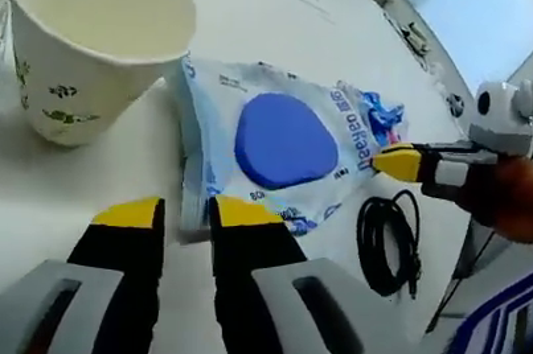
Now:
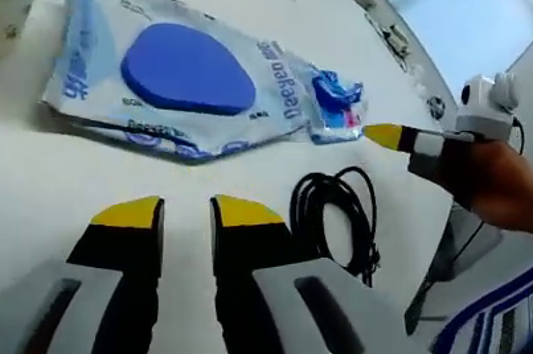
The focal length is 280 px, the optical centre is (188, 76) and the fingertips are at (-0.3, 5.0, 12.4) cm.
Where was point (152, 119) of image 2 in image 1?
[273, 205]
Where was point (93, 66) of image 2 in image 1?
[215, 162]
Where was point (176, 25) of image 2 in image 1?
[269, 95]
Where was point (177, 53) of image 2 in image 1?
[278, 127]
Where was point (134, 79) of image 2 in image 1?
[251, 168]
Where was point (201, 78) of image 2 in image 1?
[299, 149]
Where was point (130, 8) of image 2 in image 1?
[228, 84]
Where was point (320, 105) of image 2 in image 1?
[371, 133]
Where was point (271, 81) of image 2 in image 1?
[347, 134]
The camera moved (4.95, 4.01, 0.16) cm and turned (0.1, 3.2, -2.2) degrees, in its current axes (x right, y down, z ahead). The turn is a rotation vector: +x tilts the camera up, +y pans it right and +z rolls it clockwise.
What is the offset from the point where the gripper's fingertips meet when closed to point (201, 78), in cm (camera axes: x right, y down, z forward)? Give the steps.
Match in image 1: (299, 149)
Lens distortion: too large to triangulate
Estimated depth ≈ 19.6 cm
Right of the camera = (x - centre x) · depth / focal length = (201 - 188) · 19.6 / 280 = 0.9 cm
Down from the camera = (y - centre y) · depth / focal length = (78 - 76) · 19.6 / 280 = 0.1 cm
Offset = (right, down, depth) - fingertips = (0.9, 0.1, 19.6) - (-0.3, 5.0, 12.4) = (1.2, -4.9, 7.2) cm
Between the fingers? no
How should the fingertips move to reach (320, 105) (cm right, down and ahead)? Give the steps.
Match in image 1: (371, 133)
Lens distortion: too large to triangulate
Estimated depth ≈ 27.6 cm
Right of the camera ≈ 14.2 cm
Down from the camera ≈ 3.1 cm
Offset = (right, down, depth) - fingertips = (14.2, 3.1, 27.6) - (-0.3, 5.0, 12.4) = (14.5, -1.9, 15.2) cm
Between the fingers? no
